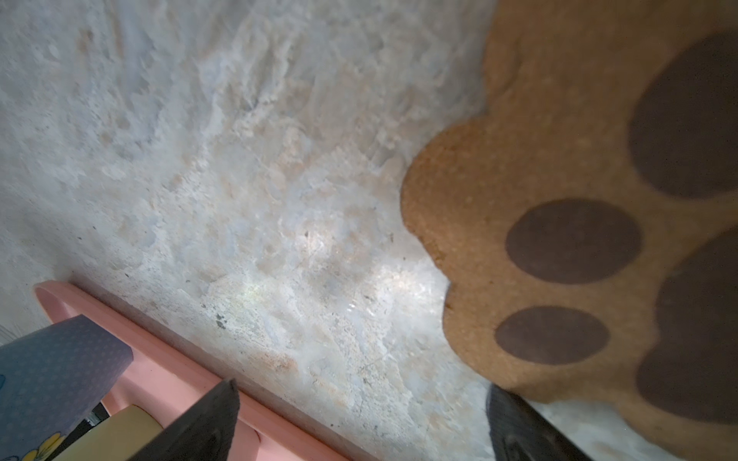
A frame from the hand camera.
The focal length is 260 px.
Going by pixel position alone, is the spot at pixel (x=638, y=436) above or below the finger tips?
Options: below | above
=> below
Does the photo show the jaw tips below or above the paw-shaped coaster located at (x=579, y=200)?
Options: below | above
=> below
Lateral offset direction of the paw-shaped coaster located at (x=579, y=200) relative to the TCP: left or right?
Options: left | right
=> right
